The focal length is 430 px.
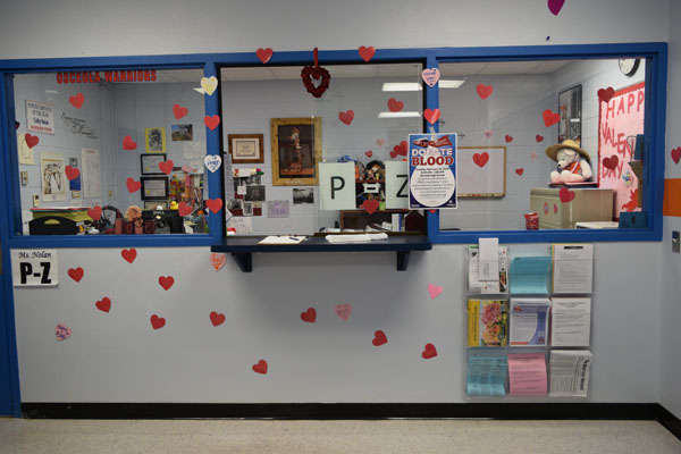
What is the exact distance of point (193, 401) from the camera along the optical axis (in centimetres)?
253

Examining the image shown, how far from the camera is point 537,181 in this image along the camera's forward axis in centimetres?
262

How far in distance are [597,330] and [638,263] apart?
44cm

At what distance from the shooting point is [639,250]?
2.40 metres

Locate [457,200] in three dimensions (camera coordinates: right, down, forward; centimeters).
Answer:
(67, -15, 245)

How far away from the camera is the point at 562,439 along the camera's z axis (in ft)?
7.49

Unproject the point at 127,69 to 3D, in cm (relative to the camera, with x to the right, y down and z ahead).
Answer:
(-121, -89, 244)

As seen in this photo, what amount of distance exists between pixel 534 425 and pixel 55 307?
2.84 metres

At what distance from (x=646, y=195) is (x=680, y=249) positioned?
34 centimetres

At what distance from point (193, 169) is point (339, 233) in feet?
3.14

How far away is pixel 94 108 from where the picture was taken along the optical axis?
265 centimetres

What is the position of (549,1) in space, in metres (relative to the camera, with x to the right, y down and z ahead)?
(1.13, -1.21, 2.32)

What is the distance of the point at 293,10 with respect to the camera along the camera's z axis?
2.35 m

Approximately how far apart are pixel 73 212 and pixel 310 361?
1636 mm

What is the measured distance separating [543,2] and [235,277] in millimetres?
2268

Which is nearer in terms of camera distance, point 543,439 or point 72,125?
point 543,439

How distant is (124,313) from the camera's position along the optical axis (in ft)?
8.24

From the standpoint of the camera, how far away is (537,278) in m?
2.43

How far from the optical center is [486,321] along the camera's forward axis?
243 centimetres
